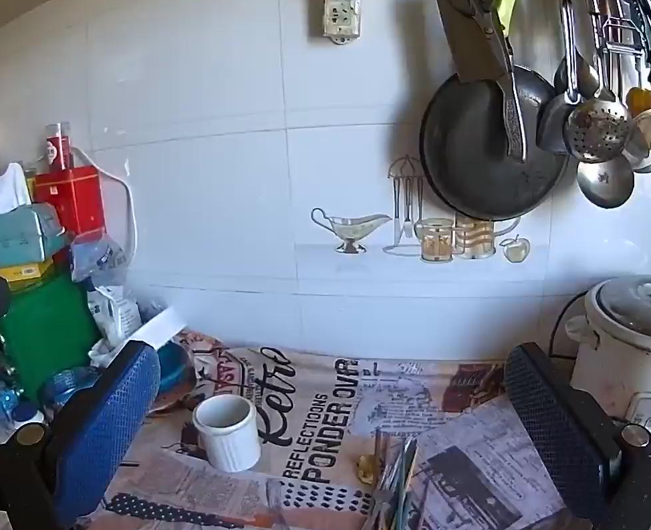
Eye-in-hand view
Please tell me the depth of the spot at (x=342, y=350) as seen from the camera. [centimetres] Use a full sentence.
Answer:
Looking through the camera, the spot at (x=342, y=350) is about 76.6 cm away.
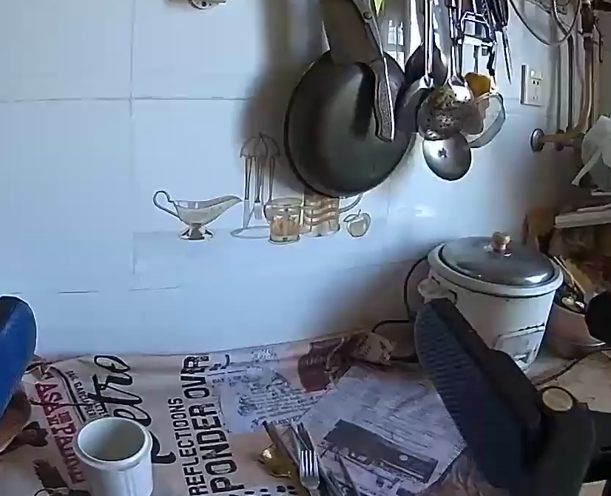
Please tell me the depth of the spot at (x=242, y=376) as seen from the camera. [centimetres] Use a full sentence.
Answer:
Looking through the camera, the spot at (x=242, y=376) is about 76.8 cm away.
